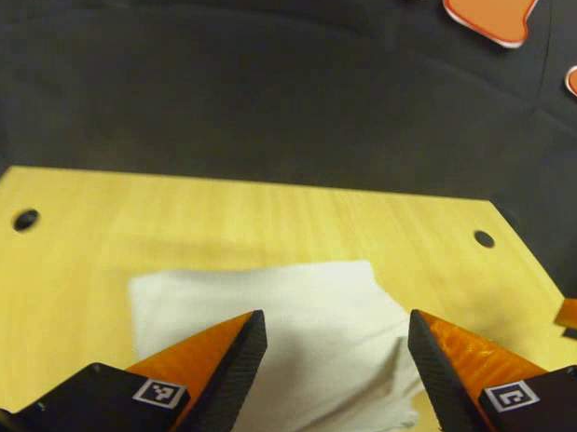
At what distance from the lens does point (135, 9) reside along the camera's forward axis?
0.16 m

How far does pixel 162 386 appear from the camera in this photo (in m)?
0.07

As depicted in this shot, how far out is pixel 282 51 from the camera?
20.7 cm

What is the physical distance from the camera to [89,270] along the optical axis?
8.15 inches

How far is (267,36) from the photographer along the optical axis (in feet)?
0.64
